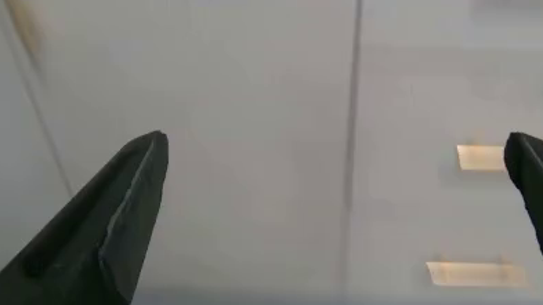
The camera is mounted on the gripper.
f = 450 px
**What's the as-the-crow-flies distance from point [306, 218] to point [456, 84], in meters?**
0.316

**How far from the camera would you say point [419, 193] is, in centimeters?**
67.4

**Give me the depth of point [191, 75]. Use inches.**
23.5

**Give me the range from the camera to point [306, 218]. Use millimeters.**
731

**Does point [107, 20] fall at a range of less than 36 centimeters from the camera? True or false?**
false

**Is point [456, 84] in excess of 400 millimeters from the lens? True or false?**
true

